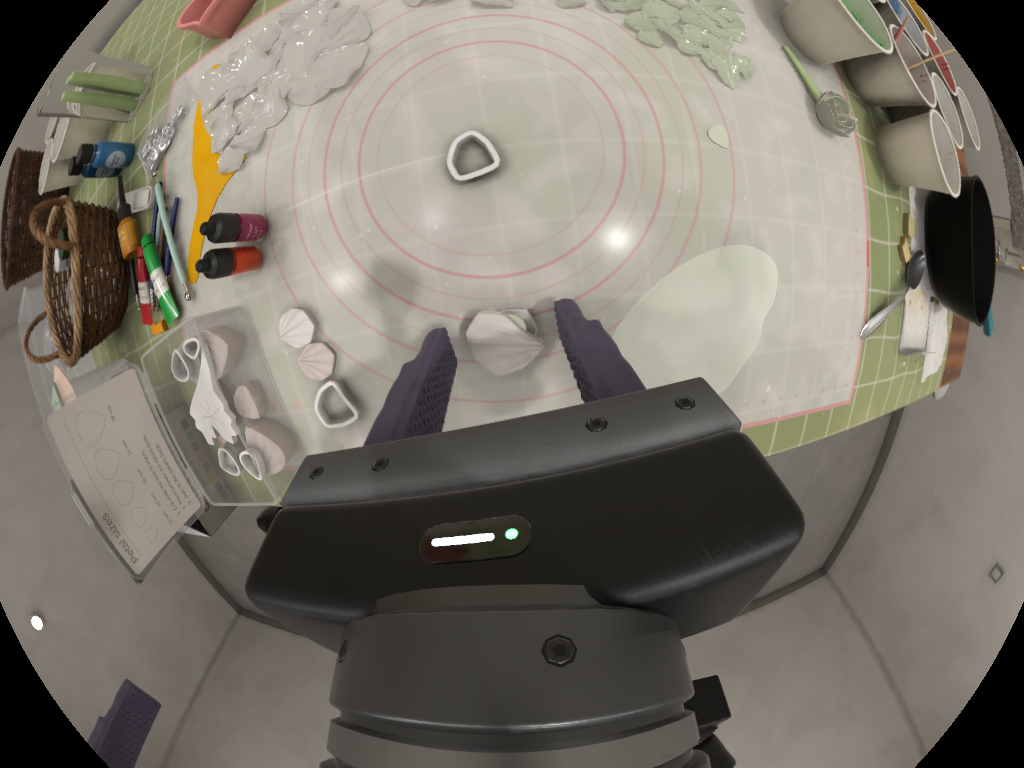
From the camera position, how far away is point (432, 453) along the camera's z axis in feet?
0.24

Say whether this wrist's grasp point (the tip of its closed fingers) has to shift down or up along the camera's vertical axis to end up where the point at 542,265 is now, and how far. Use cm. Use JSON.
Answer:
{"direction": "up", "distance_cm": 4.1}

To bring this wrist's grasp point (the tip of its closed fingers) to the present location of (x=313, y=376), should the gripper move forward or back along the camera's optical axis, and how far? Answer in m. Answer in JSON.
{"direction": "forward", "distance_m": 0.026}

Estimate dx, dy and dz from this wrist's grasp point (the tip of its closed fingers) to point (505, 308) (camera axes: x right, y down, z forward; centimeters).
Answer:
(0.1, -1.6, 0.9)

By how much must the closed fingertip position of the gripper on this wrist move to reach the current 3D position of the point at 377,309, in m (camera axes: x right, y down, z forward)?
(-0.081, -0.019, 0.014)

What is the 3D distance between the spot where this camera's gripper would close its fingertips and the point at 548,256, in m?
0.05

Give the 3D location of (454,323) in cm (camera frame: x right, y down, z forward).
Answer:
(-3.5, -3.7, 20.1)

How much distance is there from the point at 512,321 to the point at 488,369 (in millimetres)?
30

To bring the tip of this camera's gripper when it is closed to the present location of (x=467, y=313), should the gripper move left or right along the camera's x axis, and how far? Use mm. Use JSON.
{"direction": "left", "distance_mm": 22}

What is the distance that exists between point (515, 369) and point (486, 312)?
0.04 meters

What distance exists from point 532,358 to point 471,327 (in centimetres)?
3.7

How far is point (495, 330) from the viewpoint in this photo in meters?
0.17

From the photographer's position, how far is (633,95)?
14.3 cm

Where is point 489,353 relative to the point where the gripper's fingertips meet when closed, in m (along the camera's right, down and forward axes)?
(-0.008, 0.012, -0.004)

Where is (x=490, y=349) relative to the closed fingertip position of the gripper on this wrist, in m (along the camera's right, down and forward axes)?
(-0.007, 0.010, -0.005)

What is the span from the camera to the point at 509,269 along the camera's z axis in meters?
0.19

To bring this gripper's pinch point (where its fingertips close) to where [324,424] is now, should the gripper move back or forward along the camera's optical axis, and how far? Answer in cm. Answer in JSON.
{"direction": "forward", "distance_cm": 3.5}

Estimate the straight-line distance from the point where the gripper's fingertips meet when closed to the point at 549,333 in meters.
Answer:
0.03

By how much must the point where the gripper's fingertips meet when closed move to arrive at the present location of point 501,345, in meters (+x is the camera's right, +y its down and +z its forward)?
(-0.001, 0.008, -0.007)

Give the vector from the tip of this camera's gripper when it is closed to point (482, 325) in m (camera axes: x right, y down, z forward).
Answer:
(-0.011, -0.003, -0.010)
